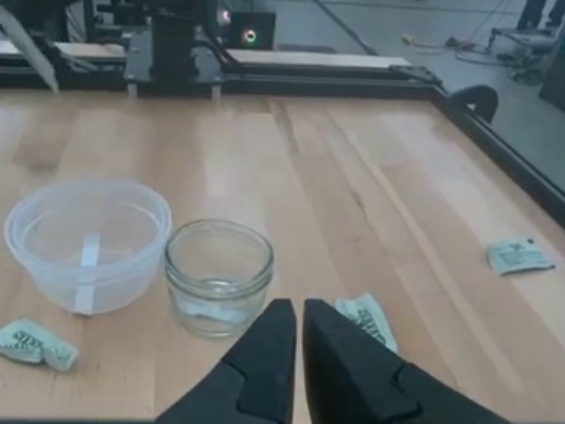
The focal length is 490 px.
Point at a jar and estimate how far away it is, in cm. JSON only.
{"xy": [219, 257], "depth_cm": 34.3}
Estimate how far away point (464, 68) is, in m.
3.43
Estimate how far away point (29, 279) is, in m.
0.35
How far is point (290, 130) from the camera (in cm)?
58.0
